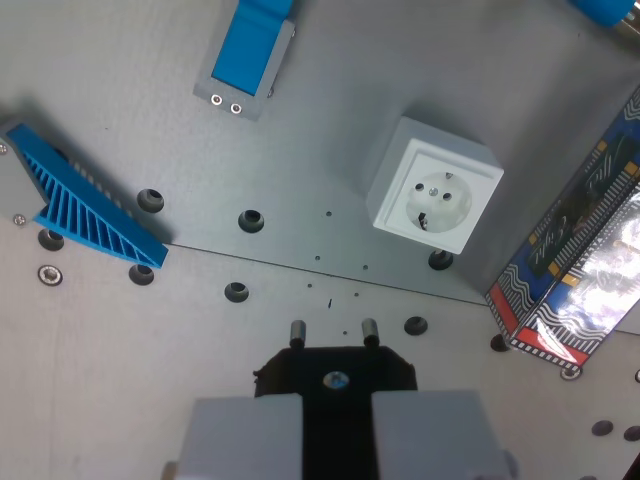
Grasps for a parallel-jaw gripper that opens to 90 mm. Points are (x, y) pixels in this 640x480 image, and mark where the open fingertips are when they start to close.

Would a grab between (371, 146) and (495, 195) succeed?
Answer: Yes

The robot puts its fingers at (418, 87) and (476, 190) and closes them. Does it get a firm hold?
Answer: No

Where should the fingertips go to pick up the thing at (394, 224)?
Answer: [[396, 236], [457, 122]]

